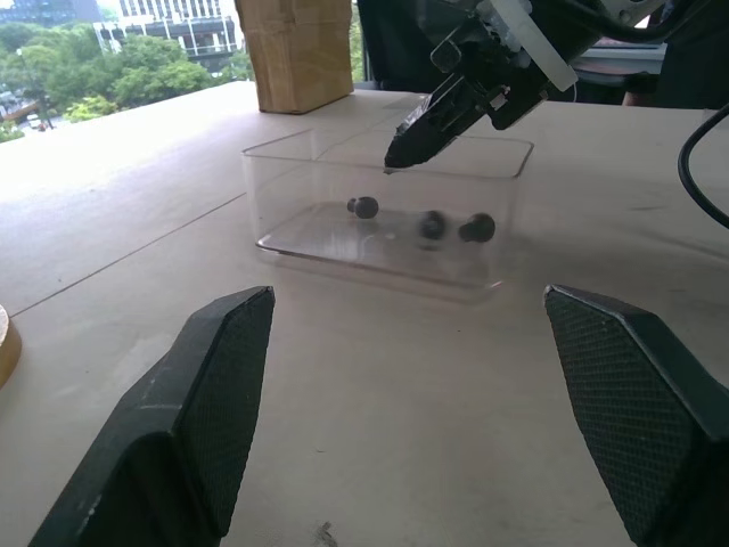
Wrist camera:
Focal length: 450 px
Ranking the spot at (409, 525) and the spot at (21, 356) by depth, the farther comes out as the spot at (21, 356).
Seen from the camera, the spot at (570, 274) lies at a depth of 253 mm.
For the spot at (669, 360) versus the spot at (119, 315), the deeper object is the spot at (119, 315).
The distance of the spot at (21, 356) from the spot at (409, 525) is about 209 mm.
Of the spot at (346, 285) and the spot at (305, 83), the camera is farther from the spot at (305, 83).
